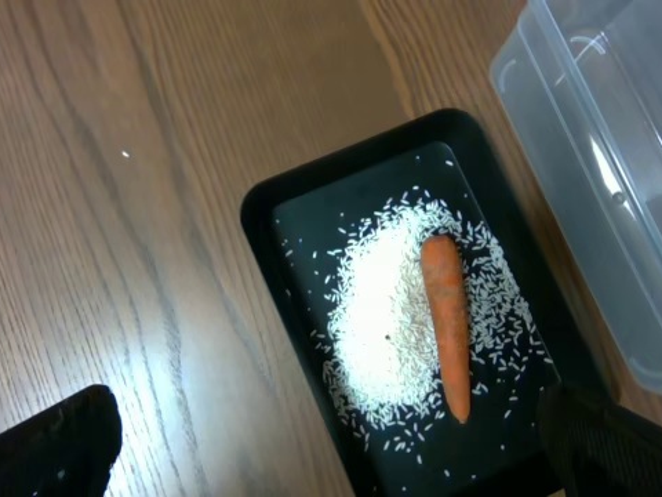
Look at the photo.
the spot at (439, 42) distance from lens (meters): 0.38
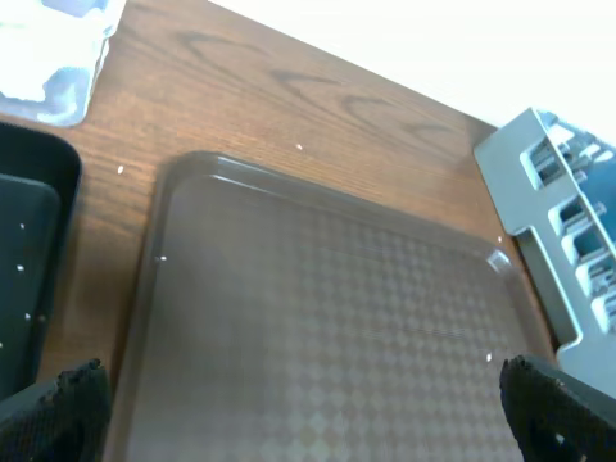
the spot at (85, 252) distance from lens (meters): 0.27
